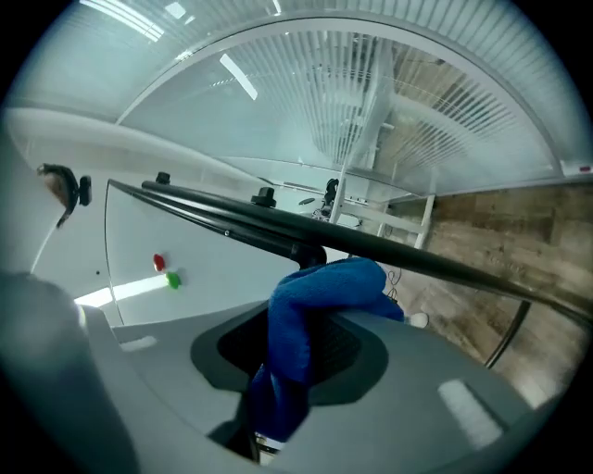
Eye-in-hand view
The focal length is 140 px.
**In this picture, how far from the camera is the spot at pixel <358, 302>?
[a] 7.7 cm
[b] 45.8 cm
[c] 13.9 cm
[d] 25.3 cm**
a

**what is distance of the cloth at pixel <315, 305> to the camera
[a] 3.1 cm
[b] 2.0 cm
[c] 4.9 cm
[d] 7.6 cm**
d

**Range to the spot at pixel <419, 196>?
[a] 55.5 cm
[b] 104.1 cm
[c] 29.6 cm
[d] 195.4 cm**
b

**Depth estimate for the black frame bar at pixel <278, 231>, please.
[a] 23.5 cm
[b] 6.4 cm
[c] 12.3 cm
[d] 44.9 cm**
c

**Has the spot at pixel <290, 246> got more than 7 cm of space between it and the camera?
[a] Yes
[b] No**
a

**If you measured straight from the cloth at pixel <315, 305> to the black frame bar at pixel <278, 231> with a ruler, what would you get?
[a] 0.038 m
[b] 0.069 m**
b

